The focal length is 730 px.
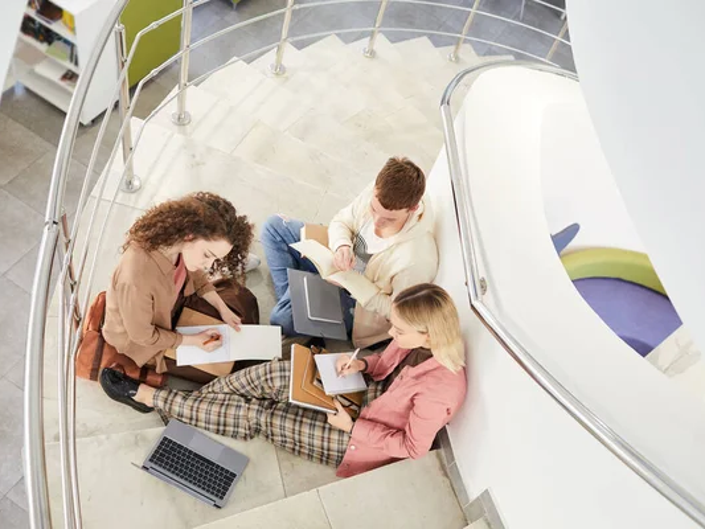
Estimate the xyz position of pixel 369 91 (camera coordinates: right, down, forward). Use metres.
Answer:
(0.12, -1.18, 5.01)

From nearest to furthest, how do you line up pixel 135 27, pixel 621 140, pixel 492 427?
pixel 621 140
pixel 492 427
pixel 135 27

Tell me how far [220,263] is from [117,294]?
46 cm

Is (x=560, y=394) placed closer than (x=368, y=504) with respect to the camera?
Yes

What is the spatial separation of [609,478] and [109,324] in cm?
190

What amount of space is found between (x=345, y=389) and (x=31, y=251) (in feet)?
8.56

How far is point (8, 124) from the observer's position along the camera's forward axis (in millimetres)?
5270

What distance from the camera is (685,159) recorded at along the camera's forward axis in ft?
5.86

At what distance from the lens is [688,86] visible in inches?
70.3

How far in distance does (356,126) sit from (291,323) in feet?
5.88

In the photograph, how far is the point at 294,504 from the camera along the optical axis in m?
2.70

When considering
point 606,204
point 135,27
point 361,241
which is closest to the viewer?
point 361,241

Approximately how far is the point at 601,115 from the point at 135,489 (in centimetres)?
209

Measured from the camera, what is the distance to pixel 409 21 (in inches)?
272

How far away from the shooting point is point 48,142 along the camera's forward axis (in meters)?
5.23

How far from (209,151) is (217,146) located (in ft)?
0.58

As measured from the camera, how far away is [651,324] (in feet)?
14.5

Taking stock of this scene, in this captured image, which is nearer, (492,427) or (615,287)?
(492,427)

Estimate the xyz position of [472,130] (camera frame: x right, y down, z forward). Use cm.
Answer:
(48, -54, 292)

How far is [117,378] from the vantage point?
296 cm

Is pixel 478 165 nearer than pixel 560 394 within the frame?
No

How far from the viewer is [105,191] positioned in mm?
3600

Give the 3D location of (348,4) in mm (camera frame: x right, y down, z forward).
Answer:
(-38, -2469, 6950)
